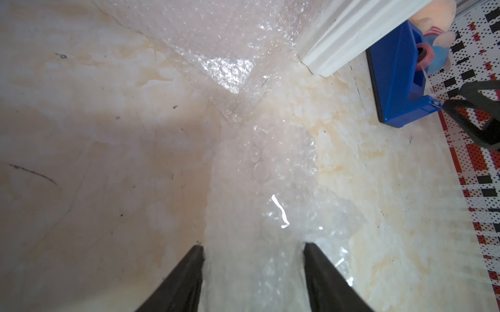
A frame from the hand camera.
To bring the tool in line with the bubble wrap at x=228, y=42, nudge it left.
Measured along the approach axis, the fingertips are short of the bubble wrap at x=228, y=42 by 12 centimeters.
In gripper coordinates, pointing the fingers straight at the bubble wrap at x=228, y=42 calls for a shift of 2 centimeters left and 10 centimeters up.
